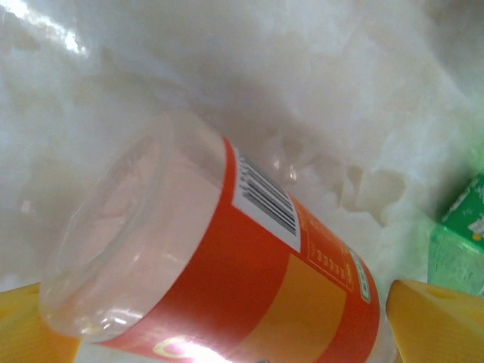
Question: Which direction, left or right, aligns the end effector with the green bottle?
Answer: Right

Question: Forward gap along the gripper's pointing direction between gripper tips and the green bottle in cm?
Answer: 4.0 centimeters

